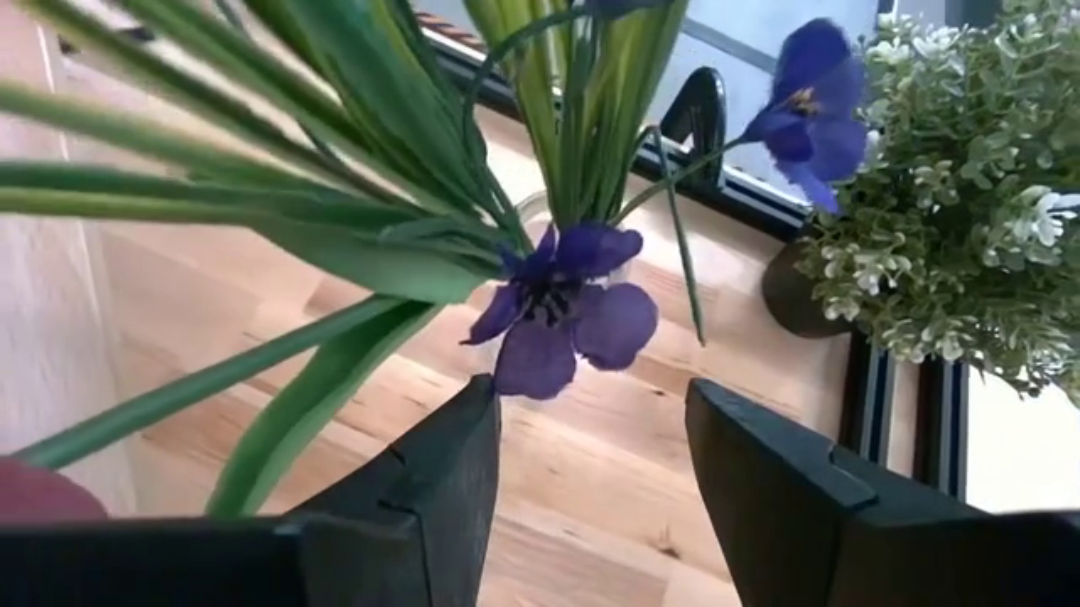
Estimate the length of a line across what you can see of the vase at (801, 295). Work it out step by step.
True span ~ 6.4 cm
Opposite edges: (783, 248), (818, 338)
Span in pixels = sqrt((818 - 783)**2 + (338 - 248)**2) = 97 px
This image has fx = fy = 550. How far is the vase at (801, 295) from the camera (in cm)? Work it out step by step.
Depth = focal length * true span / span in pixels = 550 * 6.4 / 97 = 36.3 cm
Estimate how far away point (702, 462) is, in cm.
9.5
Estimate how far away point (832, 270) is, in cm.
23.6
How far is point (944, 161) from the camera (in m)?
0.22
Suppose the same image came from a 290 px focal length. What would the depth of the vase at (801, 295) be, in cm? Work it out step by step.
Depth = focal length * true span / span in pixels = 290 * 6.4 / 97 = 19.1 cm
